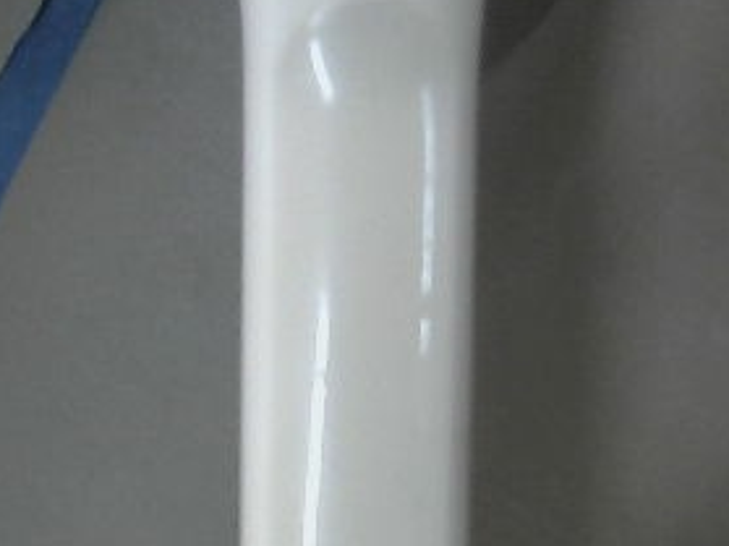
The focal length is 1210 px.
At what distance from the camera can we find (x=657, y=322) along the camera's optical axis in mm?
181

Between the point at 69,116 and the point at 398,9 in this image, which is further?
the point at 69,116

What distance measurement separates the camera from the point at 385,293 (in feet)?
0.414

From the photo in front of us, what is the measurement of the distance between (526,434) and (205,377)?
5.1 centimetres

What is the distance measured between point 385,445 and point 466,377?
0.46 inches

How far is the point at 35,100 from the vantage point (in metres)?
0.191

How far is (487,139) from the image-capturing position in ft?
0.597

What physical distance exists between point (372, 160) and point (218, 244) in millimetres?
70

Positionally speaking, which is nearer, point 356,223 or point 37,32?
point 356,223

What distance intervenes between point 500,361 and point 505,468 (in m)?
0.017

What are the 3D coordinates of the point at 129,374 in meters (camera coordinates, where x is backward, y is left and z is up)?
(-0.195, 0.038, -0.017)

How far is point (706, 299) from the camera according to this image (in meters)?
0.180

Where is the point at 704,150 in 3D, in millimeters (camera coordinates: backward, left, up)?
(-177, -47, 17)

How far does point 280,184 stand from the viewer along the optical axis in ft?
0.413

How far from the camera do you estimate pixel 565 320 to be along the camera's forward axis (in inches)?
7.20

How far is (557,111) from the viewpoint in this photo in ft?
0.590

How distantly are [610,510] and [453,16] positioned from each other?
0.091 m

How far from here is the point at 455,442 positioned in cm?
12.8

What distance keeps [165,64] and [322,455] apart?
0.084 m

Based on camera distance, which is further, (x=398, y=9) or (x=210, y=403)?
(x=210, y=403)

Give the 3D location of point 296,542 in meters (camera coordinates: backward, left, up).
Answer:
(-0.125, 0.007, -0.028)
